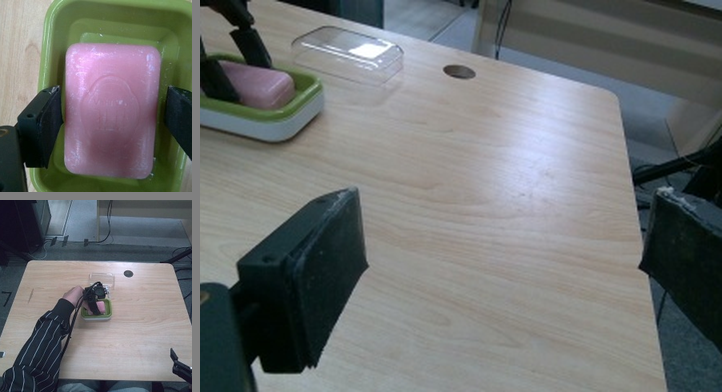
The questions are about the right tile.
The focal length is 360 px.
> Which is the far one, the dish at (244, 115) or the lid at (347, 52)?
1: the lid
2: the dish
1: the lid
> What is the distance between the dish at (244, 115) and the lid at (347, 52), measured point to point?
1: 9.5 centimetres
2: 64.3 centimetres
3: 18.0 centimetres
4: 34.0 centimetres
3: 18.0 centimetres
